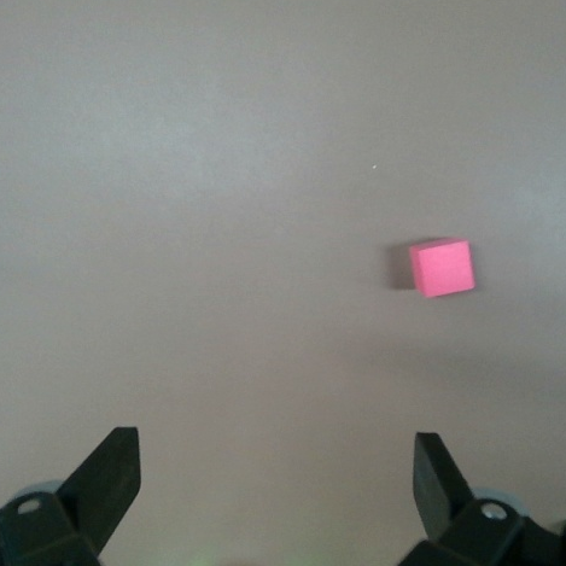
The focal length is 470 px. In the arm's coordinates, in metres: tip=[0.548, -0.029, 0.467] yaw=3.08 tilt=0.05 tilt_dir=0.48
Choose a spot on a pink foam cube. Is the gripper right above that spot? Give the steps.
Pink foam cube: pixel (441, 261)
Where the gripper would land: (314, 287)
Offset right in the image ≈ 0.155 m
Offset up in the image ≈ 0.038 m
Image right, in the arm's axes = (cos(yaw), sin(yaw)) = (cos(3.08), sin(3.08)) = (-0.998, 0.062)
Image up, in the arm's axes = (-sin(yaw), cos(yaw)) = (-0.062, -0.998)
Move = offset right × image right + offset up × image up = 0.155 × (-0.998, 0.062) + 0.038 × (-0.062, -0.998) = (-0.157, -0.028) m
New position = tip + move = (0.548, -0.029) + (-0.157, -0.028) = (0.391, -0.057) m
Length of the move = √((-0.157)² + (-0.028)²) = 0.159 m
Lined up (within 0.02 m)? 0.159 ≥ 0.02, so no
